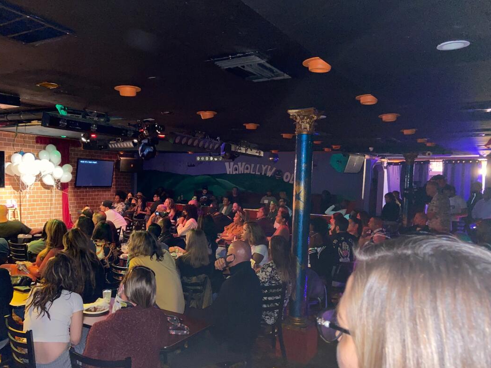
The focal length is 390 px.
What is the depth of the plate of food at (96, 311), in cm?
311.5
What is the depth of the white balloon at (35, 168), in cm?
890.2
